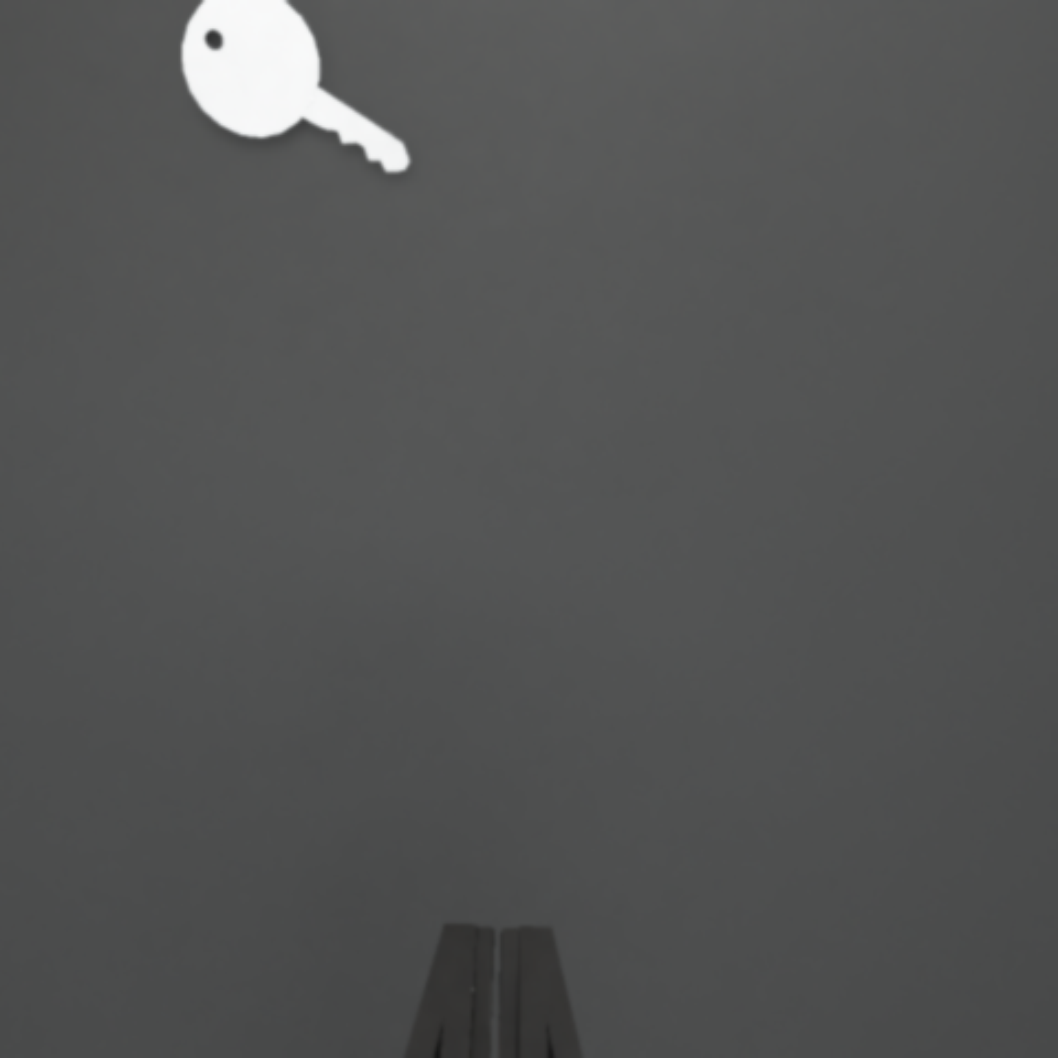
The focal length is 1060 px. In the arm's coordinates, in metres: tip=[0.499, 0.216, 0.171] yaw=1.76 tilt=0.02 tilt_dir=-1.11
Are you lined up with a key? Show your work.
Key: at (272, 76)
Going straight down, the gripper lands at: (522, 463)
Error right in the image ≈ -0.052 m
Error up in the image ≈ 0.084 m
Image right, in the arm's axes = (cos(yaw), sin(yaw)) = (cos(1.76), sin(1.76)) = (-0.188, 0.982)
Image up, in the arm's axes = (-sin(yaw), cos(yaw)) = (-0.982, -0.188)
Move = error right × image right + error up × image up = -0.052 × (-0.188, 0.982) + 0.084 × (-0.982, -0.188) = (-0.073, -0.067) m
New position = tip + move = (0.499, 0.216) + (-0.073, -0.067) = (0.426, 0.149) m
Distance to move = √((-0.073)² + (-0.067)²) = 0.099 m
Lined up (within 0.02 m)? 0.099 ≥ 0.02, so no
